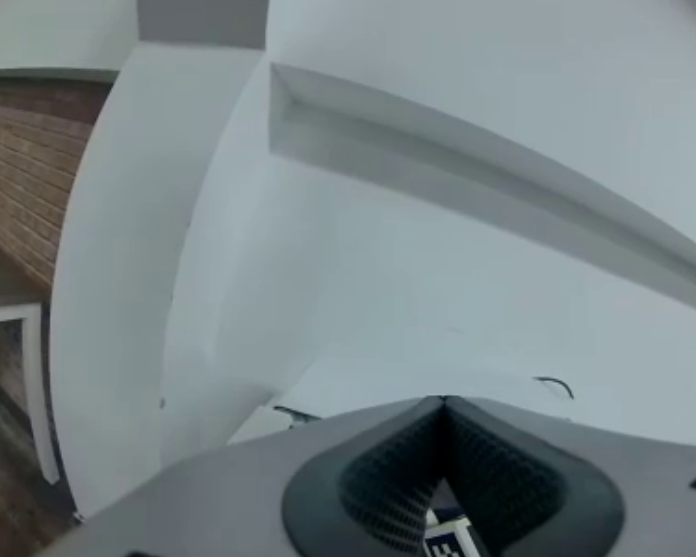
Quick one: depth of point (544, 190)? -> 23.1 in
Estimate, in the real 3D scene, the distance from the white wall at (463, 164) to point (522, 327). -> 17.8 in
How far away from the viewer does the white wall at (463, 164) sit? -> 24.5 in
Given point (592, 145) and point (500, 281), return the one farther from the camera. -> point (500, 281)
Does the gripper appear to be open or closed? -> The gripper appears to be closed, as the tips of its two fingers meet.
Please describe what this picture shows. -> The picture is a wide-angle view past dark, textured gripper fingers towards pale walls with a long recessed ledge, with a brown brick-patterned surface and part of a white frame at the left.
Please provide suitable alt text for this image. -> A wrist-camera view of a dark gripper in front of pale walls with a recessed ledge.
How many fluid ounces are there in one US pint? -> There are 16 US fluid ounces in one US pint.
